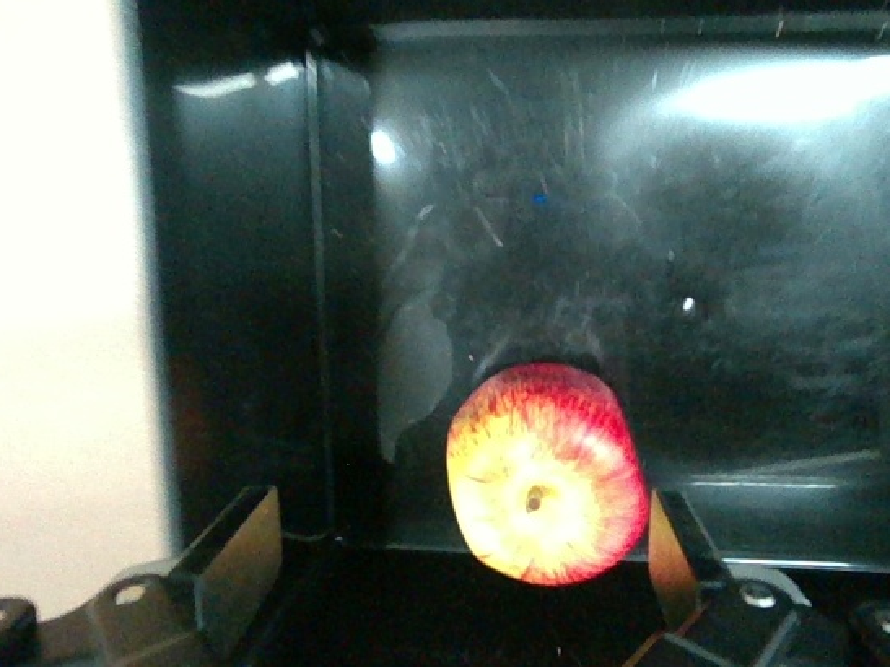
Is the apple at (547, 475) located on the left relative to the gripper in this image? no
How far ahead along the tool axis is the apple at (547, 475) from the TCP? around 1.3 in
